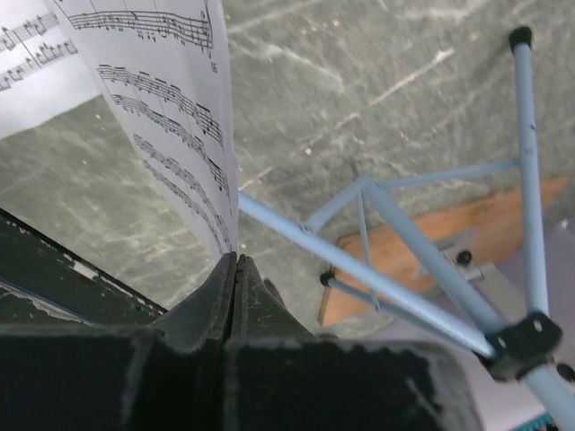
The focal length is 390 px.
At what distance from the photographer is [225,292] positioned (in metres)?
0.10

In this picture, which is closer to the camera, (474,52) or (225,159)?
(225,159)

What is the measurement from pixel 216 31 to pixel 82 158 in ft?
0.85

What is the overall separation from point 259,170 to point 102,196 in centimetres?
15.4

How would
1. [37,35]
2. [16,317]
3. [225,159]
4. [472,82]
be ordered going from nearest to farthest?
[225,159] → [37,35] → [16,317] → [472,82]

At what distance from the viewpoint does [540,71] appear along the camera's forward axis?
48.7 centimetres

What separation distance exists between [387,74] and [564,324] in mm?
718

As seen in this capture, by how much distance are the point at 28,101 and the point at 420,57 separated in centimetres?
35.1

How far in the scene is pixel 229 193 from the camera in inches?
5.19

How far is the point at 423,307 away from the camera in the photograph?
282 mm

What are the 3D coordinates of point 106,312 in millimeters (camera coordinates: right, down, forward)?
(-217, 116, 448)

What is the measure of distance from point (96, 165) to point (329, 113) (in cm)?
22.5

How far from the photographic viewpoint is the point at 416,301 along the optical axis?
0.929 ft

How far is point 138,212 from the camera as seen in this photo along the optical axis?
372 mm

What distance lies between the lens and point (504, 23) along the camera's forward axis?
41.1 cm

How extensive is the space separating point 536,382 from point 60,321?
1.481 ft

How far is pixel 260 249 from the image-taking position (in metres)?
0.49

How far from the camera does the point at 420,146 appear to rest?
0.49m

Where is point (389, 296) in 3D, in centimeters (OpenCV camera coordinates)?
(7.4, 5.9, 28.8)

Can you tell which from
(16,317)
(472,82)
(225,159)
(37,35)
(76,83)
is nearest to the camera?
(225,159)

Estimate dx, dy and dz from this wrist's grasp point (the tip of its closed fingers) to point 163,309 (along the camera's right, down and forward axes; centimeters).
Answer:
(-14.4, 10.4, 34.6)

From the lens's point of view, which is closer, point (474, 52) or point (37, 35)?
point (37, 35)

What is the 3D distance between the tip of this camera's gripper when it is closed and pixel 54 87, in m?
0.22

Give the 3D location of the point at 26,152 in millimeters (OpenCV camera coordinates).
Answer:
(-204, -50, 286)

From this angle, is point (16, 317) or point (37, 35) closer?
point (37, 35)

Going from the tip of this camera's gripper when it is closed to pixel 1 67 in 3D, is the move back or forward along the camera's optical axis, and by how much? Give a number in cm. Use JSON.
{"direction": "forward", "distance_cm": 9.4}

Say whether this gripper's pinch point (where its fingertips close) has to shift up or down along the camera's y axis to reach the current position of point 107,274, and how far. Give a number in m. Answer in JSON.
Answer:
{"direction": "down", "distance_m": 0.046}
